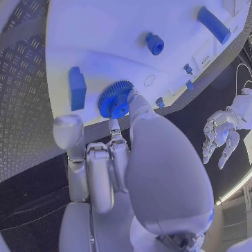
[INFO] camera proximity the gear @ (115, 99) vs the peg @ (155, 44): peg
[INFO] the blue block @ (77, 88) length (metres): 0.03
[INFO] true distance the gear @ (115, 99) to the blue block @ (77, 88) (metres): 0.06
